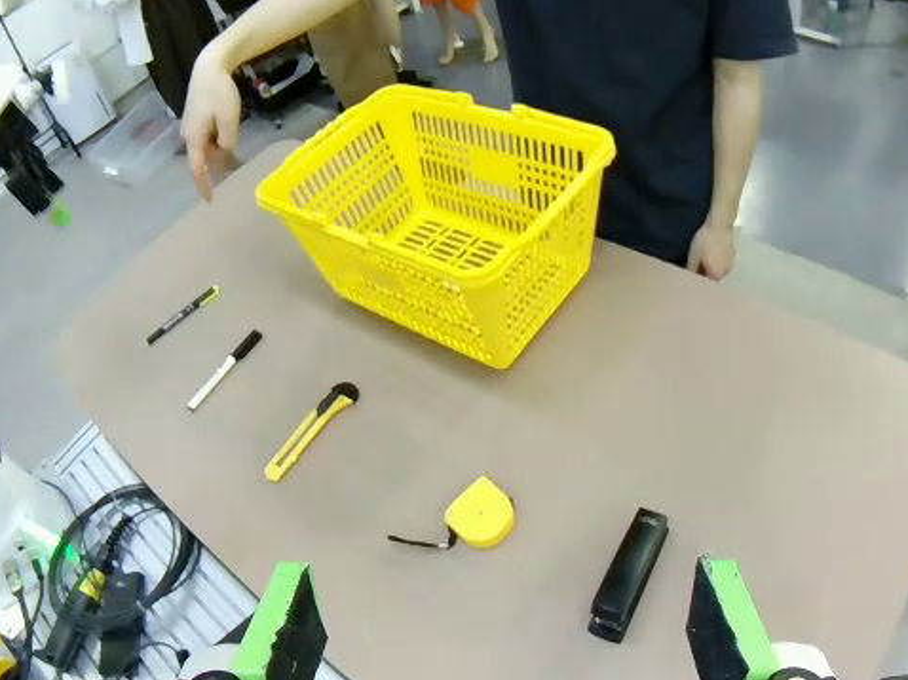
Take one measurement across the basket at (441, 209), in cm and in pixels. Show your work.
Physical size ≈ 27.9 cm
Opposite edges: (382, 316), (480, 106)
Size in the image = √((480 − 382)² + (316 − 106)²) = 232 px
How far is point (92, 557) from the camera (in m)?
0.84
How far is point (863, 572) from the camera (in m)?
0.56
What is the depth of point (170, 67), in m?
2.04
